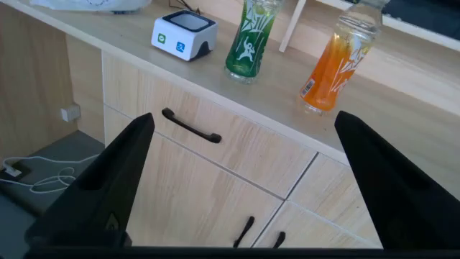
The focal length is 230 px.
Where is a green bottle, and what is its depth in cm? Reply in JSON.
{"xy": [251, 36], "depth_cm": 38.3}
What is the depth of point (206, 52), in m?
0.49
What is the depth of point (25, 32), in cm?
96.8
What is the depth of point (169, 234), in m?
0.78
